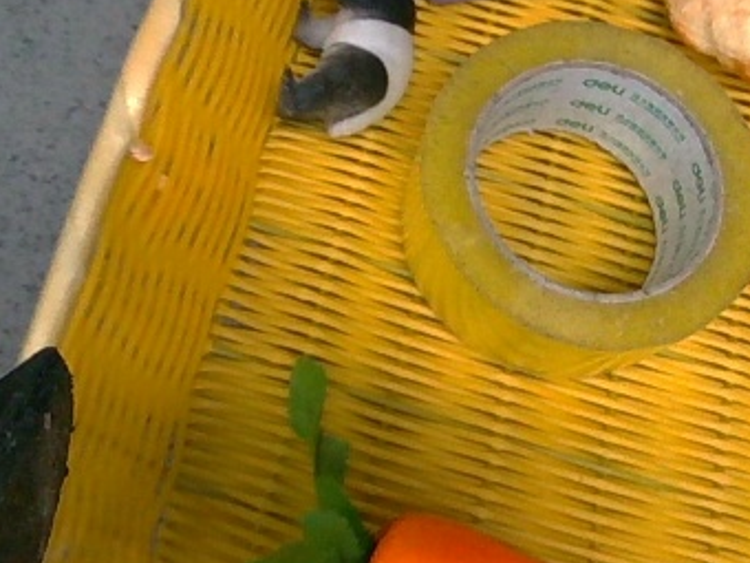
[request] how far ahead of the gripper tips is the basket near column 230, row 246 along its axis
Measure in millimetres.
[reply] 178 millimeters.
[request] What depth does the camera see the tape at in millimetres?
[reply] 293 millimeters.
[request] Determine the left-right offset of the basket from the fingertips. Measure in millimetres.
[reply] Left: 51 millimeters.
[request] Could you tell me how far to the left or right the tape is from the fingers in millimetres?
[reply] Right: 76 millimeters.
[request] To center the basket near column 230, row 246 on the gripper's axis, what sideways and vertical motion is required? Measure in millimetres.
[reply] Left: 51 millimeters, then down: 90 millimeters.
